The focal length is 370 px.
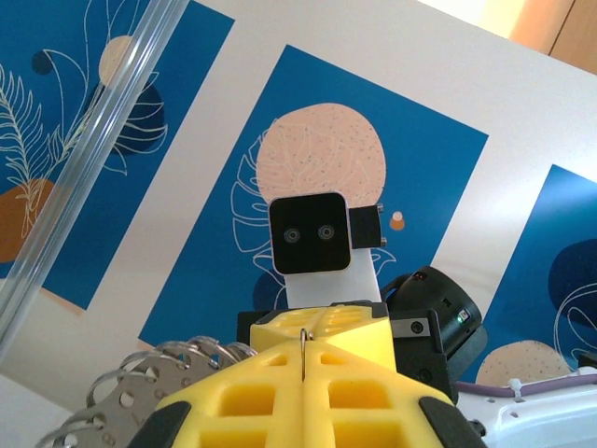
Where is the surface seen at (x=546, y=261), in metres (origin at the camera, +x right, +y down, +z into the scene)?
(0.441, 0.068, 0.648)

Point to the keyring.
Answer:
(303, 347)

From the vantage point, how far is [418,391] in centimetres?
6.6

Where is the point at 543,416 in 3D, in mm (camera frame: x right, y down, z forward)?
(181, 143, 269)

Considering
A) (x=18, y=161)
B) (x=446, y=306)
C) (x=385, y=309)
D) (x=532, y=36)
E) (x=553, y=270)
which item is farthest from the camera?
(x=532, y=36)

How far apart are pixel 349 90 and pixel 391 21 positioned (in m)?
0.160

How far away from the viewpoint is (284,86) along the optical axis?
69.3 centimetres

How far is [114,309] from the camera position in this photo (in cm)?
67.1

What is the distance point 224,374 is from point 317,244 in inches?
4.75

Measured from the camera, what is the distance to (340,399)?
0.072 m

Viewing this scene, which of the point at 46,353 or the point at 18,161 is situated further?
the point at 46,353

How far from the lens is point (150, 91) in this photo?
702 millimetres

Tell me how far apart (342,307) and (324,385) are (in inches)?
3.54

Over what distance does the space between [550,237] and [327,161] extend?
1.388ft

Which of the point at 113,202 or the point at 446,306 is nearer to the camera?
the point at 446,306

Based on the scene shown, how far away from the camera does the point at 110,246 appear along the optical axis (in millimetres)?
681

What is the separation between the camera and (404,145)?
676 mm

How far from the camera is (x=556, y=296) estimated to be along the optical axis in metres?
0.643
